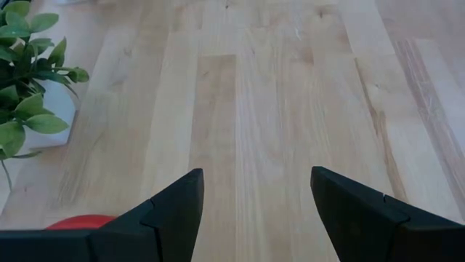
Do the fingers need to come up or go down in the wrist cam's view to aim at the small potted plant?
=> up
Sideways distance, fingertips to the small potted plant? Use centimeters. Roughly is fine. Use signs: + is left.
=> 16
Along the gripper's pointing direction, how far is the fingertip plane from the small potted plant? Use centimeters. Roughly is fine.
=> 8
